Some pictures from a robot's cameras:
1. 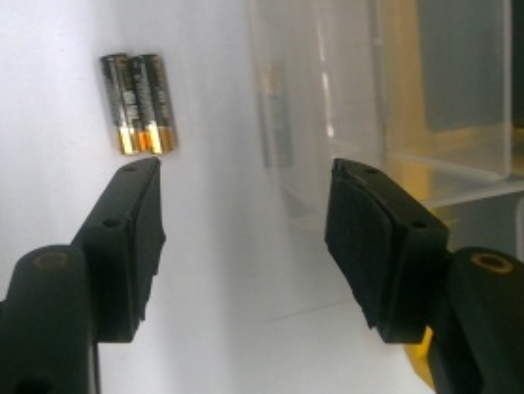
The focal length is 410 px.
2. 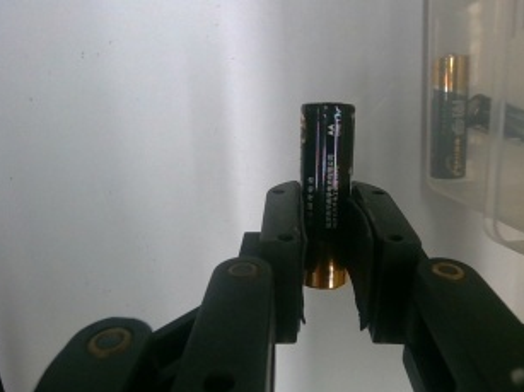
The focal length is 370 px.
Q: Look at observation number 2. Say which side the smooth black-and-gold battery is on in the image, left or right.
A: right
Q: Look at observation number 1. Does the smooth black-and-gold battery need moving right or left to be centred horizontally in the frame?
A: right
